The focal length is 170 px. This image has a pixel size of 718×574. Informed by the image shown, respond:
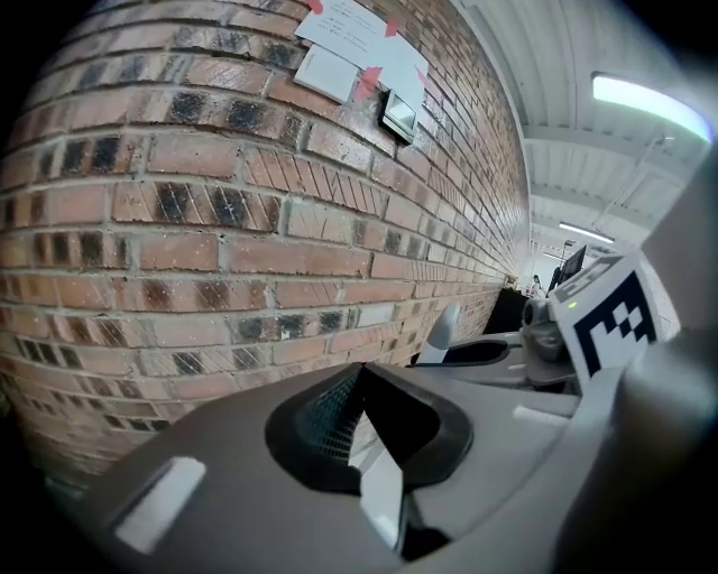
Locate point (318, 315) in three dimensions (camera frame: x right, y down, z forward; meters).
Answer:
(-0.079, 0.058, 0.309)

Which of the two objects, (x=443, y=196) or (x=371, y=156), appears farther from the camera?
(x=443, y=196)

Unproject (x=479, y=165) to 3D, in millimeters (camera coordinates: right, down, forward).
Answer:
(483, -486, 516)

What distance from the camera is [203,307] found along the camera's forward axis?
18.8 centimetres

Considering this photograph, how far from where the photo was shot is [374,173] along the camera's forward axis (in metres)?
0.273

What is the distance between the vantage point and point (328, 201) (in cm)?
24.6

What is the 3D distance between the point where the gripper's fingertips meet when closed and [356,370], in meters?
0.017

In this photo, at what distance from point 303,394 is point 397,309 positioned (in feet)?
1.354

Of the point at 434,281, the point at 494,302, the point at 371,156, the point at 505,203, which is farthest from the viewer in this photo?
the point at 494,302

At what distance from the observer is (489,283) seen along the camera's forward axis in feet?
3.773

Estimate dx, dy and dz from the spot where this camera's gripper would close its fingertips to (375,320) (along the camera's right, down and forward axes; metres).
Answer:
(0.030, 0.035, 0.305)

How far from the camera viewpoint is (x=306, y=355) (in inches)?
12.84

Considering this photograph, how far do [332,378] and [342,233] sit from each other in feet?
0.795

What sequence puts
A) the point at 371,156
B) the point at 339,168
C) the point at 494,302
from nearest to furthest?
the point at 339,168
the point at 371,156
the point at 494,302

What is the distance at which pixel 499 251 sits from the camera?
3.578 ft

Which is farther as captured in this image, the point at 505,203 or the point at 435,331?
the point at 505,203

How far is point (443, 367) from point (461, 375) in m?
0.019

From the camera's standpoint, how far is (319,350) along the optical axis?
0.340 meters

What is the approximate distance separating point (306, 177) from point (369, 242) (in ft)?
0.531

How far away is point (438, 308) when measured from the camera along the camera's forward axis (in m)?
0.630

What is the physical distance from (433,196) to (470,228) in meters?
0.331

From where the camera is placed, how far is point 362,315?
38.1 centimetres

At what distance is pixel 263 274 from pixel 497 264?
1563 mm

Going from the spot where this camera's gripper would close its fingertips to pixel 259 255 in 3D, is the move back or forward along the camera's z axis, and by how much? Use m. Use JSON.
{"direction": "forward", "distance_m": 0.106}

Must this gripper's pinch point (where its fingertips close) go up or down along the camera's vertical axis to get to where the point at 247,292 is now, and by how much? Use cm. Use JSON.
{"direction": "up", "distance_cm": 4.3}

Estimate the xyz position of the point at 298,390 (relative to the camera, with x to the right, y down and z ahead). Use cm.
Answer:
(-2.9, 5.1, 7.1)

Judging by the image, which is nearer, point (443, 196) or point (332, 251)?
point (332, 251)
